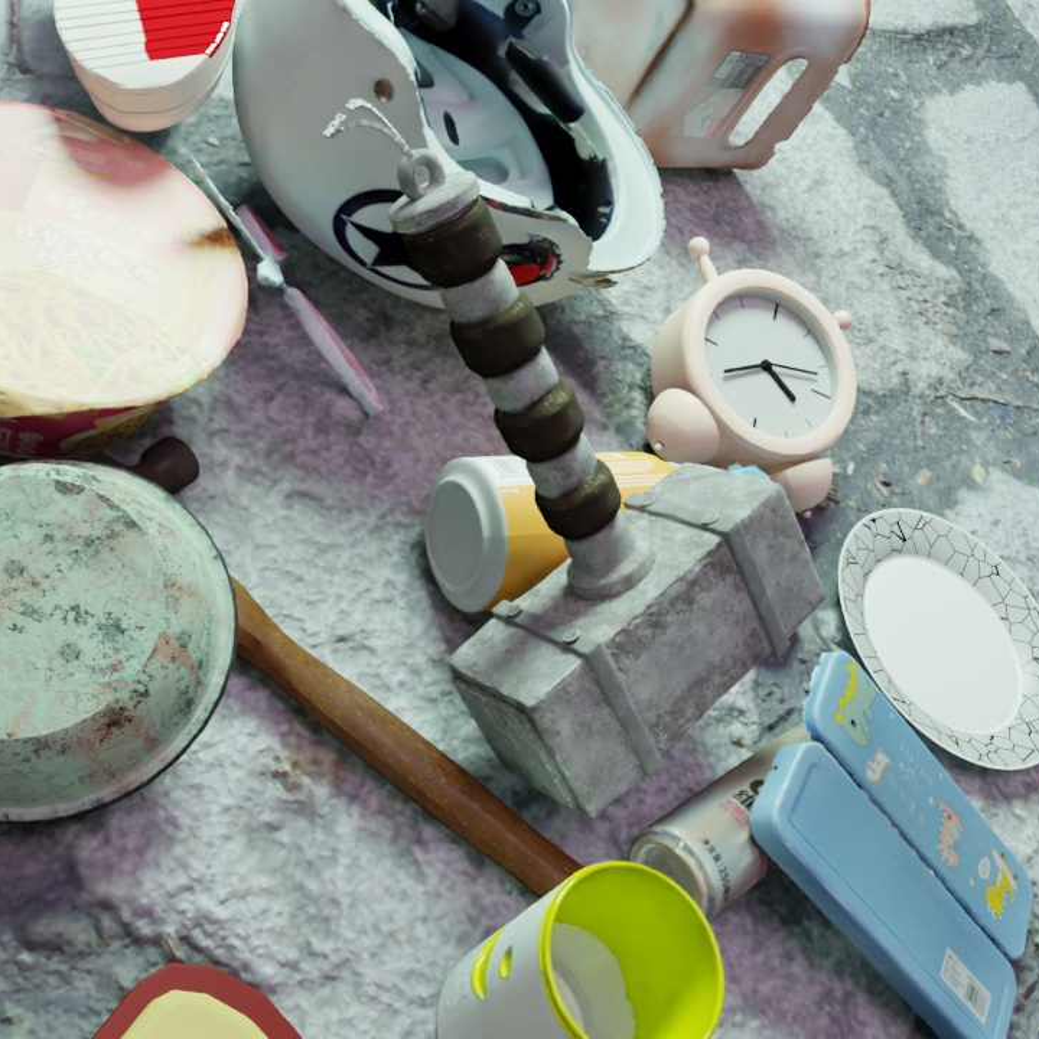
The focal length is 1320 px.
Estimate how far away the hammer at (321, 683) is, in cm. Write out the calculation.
Edge pixels: (136, 457), (544, 893)
Real size across the view: about 27.6 cm
Size in the image = sqrt((544 - 136)^2 + (893 - 457)^2) = 597 px
Distance from the camera = focal length * real size / size in the image = 1320 * 27.6 / 597 = 61.0 cm
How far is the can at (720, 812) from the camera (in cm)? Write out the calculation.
Edge pixels: (631, 861), (808, 733)
Real size across the view: about 11.2 cm
Size in the image = sqrt((808 - 631)^2 + (861 - 733)^2) = 218 px
Distance from the camera = focal length * real size / size in the image = 1320 * 11.2 / 218 = 67.8 cm
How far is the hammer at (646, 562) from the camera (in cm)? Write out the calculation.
Edge pixels: (326, 129), (805, 622)
Real size across the view: about 30.6 cm
Size in the image = sqrt((805 - 326)^2 + (622 - 129)^2) = 687 px
Distance from the camera = focal length * real size / size in the image = 1320 * 30.6 / 687 = 58.8 cm
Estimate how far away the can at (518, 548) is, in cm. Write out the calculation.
Edge pixels: (457, 609), (647, 453)
Real size across the view: about 13.2 cm
Size in the image = sqrt((647 - 457)^2 + (609 - 453)^2) = 246 px
Distance from the camera = focal length * real size / size in the image = 1320 * 13.2 / 246 = 70.8 cm
